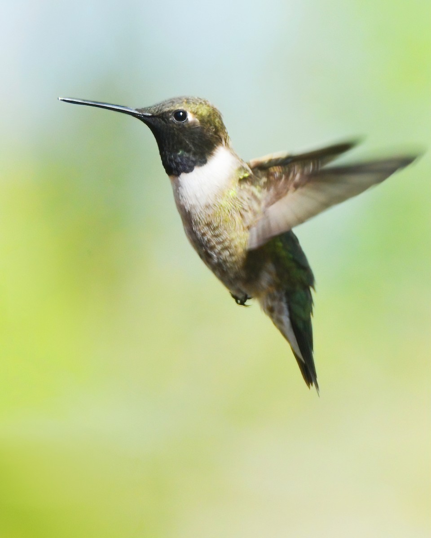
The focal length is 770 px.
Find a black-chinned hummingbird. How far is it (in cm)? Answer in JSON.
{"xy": [252, 210], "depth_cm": 15.8}
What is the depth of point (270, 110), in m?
0.237
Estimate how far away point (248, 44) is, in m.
0.236
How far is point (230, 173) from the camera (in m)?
0.161
